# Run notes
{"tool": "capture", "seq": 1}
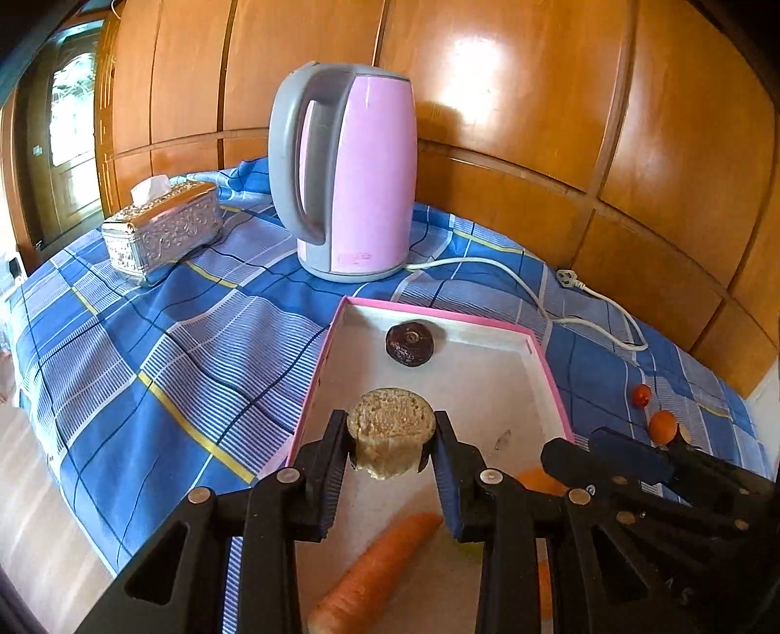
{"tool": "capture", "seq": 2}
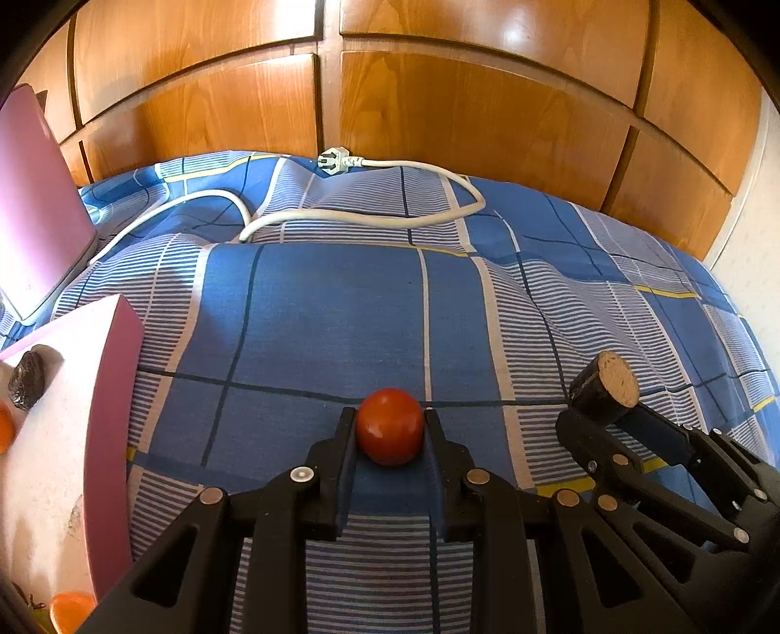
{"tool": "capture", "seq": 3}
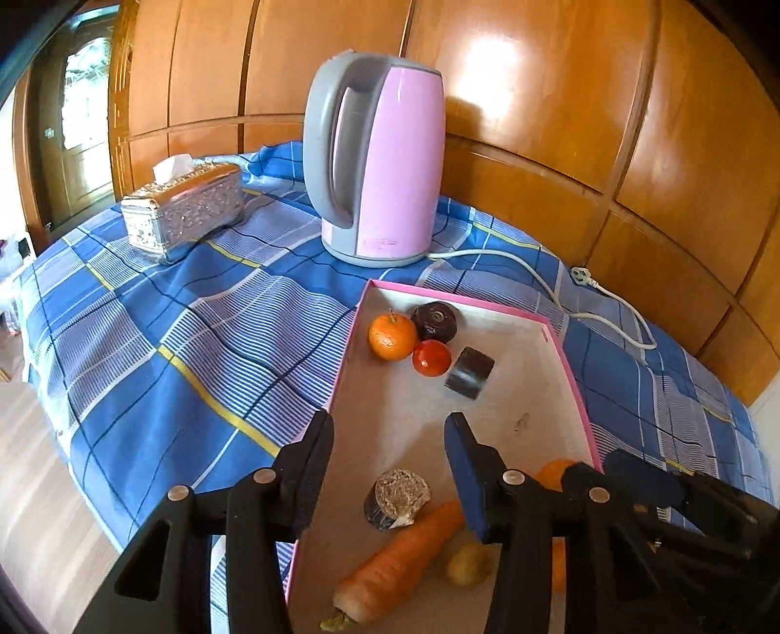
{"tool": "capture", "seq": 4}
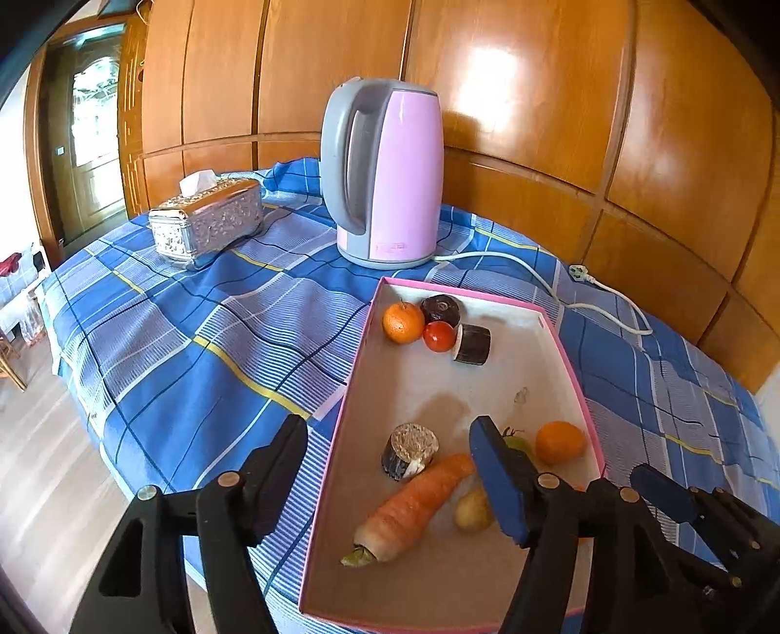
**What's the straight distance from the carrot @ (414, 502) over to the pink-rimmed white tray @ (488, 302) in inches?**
~9.0 inches

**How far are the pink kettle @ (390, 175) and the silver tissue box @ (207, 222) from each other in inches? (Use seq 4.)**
~10.2 inches

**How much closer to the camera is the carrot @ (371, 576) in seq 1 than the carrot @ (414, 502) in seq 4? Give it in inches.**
1.2 inches

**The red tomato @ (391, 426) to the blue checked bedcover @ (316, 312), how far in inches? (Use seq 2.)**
~3.0 inches

